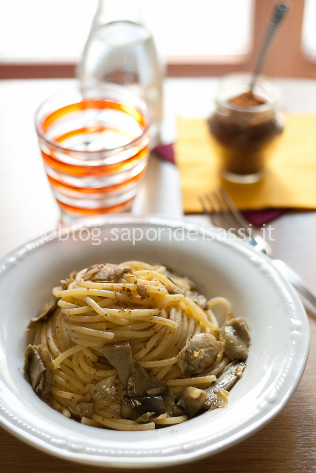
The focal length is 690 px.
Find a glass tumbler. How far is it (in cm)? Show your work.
Location: (94, 148)
Opposite edges: (91, 214), (97, 87)
Apparent size = sqrt((97 - 91)**2 + (214 - 87)**2) = 127 px
True size ~ 10.9 cm
Distance = focal length * true size / apparent size = 690 * 10.9 / 127 = 59.2 cm
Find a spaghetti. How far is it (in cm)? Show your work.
Location: (132, 348)
Opposite edges: (29, 346), (245, 350)
Apparent size = sqrt((245 - 29)**2 + (350 - 346)**2) = 216 px
True size ~ 14.7 cm
Distance = focal length * true size / apparent size = 690 * 14.7 / 216 = 47.0 cm
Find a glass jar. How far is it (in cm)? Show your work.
Location: (244, 128)
Opposite edges: (241, 182), (247, 75)
Apparent size = sqrt((247 - 241)**2 + (182 - 75)**2) = 107 px
True size ~ 9.6 cm
Distance = focal length * true size / apparent size = 690 * 9.6 / 107 = 61.9 cm
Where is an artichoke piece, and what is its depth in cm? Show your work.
Location: (39, 369)
Opposite edges: (34, 345), (44, 397)
Apparent size = sqrt((44 - 34)**2 + (397 - 345)**2) = 53 px
True size ~ 3.6 cm
Distance = focal length * true size / apparent size = 690 * 3.6 / 53 = 46.9 cm
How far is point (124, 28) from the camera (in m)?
0.629
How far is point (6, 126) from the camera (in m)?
0.724
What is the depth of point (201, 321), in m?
0.485
